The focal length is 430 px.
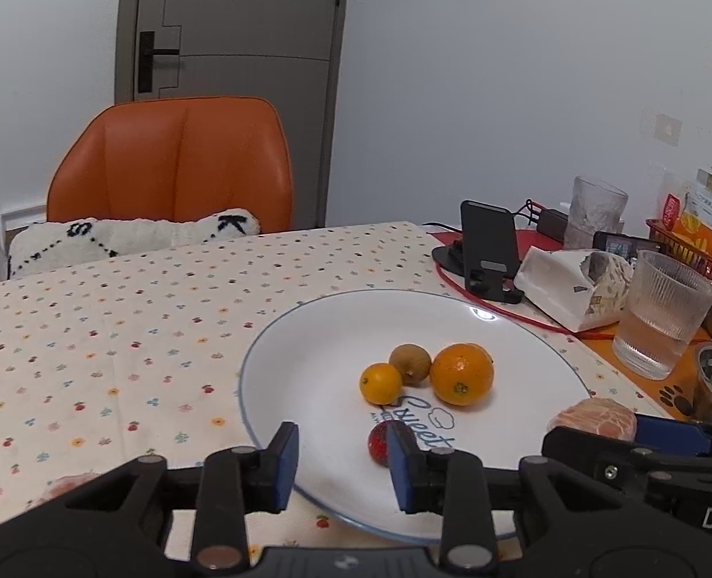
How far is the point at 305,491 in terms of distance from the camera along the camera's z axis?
0.15 meters

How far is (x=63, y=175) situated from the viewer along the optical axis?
0.63 m

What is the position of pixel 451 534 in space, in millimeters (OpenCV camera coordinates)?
(17, 42, 64)

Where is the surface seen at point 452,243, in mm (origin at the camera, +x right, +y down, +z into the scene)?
(125, -60, 542)

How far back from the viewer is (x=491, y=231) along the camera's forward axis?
0.44 m

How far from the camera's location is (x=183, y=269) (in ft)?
1.32

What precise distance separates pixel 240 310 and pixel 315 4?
1.61 meters

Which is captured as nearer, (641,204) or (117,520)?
(117,520)

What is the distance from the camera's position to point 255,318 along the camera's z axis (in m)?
0.33

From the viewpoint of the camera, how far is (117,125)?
2.210 ft

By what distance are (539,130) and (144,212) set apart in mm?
871

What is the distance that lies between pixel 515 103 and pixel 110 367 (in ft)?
3.35

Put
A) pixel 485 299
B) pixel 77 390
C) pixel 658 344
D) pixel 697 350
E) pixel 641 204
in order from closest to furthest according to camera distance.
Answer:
pixel 77 390 → pixel 697 350 → pixel 658 344 → pixel 485 299 → pixel 641 204

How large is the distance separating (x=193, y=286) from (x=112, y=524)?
33.8cm

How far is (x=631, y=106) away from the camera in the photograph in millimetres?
671

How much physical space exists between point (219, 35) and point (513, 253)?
4.761ft

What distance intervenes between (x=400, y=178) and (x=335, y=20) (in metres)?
0.79

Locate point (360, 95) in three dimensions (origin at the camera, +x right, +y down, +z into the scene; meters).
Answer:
(0.020, -0.747, 1.528)

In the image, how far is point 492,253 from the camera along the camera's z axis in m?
0.43

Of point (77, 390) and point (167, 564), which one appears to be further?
point (77, 390)

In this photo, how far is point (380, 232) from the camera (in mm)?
546

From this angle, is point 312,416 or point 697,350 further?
point 697,350

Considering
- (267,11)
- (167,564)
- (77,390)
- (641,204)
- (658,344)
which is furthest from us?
(267,11)
